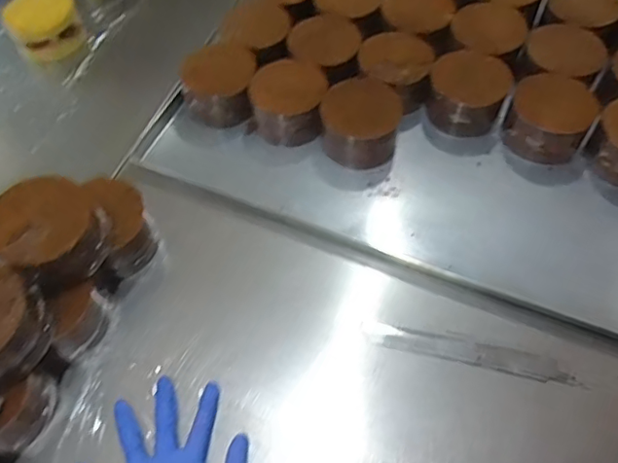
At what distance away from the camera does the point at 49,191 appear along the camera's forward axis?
52.9 cm

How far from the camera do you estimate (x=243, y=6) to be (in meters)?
0.747

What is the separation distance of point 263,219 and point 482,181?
0.267 m

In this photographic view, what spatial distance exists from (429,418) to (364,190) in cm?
26.8

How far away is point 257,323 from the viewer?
585mm

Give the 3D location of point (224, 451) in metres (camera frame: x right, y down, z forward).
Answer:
(-0.078, 0.202, 0.501)

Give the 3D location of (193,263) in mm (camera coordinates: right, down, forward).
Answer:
(-131, 36, 622)

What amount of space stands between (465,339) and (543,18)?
48.5 cm

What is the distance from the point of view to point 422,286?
0.582 m

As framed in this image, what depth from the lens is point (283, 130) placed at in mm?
669

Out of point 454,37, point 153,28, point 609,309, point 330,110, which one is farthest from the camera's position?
point 153,28

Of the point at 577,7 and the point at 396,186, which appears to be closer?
the point at 396,186

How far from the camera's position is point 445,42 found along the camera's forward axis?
27.87 inches

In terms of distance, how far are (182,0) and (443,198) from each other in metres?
0.666

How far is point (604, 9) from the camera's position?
2.347 ft

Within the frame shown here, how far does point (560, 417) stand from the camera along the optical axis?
51.3 centimetres

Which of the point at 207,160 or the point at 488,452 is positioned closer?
the point at 488,452

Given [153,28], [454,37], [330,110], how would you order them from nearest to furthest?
[330,110]
[454,37]
[153,28]

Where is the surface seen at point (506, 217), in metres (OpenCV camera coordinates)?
(0.229, -0.016, 0.633)

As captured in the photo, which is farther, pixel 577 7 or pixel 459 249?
pixel 577 7

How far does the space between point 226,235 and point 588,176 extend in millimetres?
436

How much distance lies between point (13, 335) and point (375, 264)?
351 mm

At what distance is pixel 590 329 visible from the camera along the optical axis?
1.799ft
